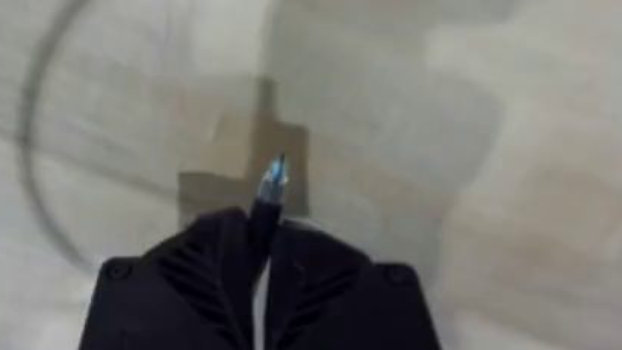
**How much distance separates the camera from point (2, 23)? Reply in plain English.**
The depth is 0.190 metres.

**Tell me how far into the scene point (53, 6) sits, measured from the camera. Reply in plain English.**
That's 0.190 metres.

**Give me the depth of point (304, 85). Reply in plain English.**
Estimated at 0.211 metres.

